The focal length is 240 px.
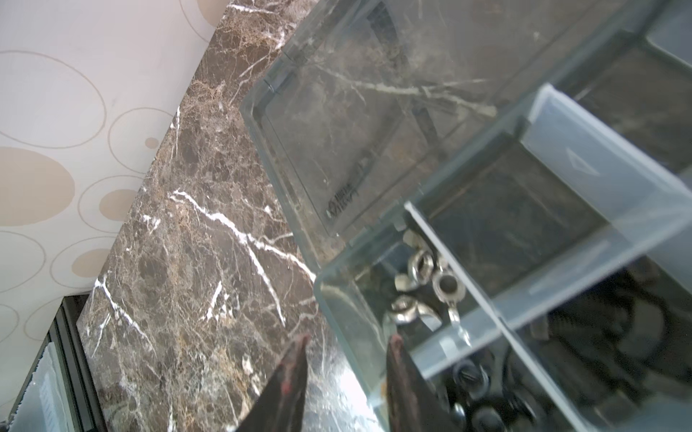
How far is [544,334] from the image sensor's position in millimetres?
117

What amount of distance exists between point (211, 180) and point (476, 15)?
290 millimetres

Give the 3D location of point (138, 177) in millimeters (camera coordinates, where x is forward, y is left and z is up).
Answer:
(400, 342, 57)

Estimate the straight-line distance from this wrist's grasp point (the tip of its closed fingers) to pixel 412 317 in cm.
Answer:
6.9

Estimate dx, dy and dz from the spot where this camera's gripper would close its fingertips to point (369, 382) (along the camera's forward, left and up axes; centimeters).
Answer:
(3.3, -1.3, -3.3)

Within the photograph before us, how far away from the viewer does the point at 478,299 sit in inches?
4.02

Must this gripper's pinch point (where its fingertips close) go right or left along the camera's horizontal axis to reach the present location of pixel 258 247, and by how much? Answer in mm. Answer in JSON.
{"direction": "left", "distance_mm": 85}

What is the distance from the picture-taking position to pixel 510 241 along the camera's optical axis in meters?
0.15

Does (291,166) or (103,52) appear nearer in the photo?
(291,166)

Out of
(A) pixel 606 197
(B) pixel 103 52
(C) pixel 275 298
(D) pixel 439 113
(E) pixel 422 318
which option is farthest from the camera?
(B) pixel 103 52

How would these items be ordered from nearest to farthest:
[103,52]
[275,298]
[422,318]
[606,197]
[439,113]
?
[606,197] < [422,318] < [439,113] < [275,298] < [103,52]

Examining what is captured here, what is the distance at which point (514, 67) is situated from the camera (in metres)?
0.16

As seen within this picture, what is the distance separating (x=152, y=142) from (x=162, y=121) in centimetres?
3.5

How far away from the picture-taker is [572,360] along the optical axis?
118 mm

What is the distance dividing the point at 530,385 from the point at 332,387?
12.8 centimetres

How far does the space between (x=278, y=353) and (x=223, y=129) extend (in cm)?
23.5

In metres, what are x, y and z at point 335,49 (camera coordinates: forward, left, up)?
(0.227, 0.009, 0.145)

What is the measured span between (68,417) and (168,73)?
1.557ft

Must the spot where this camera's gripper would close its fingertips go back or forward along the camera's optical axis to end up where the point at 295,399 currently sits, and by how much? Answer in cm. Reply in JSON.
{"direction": "back", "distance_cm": 2.0}

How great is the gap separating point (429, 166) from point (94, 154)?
1.495ft

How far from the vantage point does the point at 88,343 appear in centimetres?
35.4

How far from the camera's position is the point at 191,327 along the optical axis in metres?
0.26

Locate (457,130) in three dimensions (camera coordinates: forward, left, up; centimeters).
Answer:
(16.9, -7.9, 5.4)

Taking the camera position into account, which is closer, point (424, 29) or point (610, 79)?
point (610, 79)

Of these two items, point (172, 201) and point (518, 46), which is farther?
point (172, 201)

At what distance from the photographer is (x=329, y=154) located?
214 mm

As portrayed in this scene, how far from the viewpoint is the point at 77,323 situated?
378 millimetres
